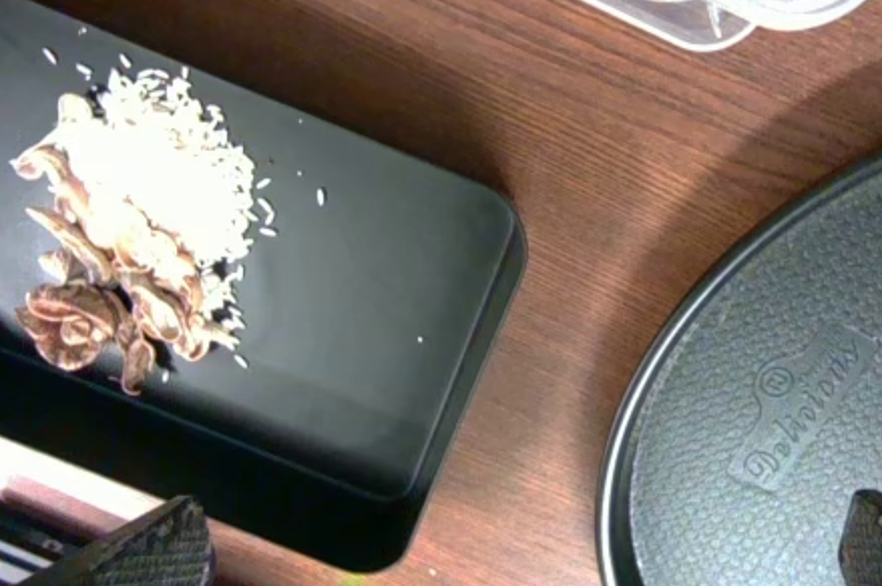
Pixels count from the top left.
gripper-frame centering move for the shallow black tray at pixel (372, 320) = left 70 mm, then down 63 mm
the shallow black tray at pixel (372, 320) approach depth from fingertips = 186 mm
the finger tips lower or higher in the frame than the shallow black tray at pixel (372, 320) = lower
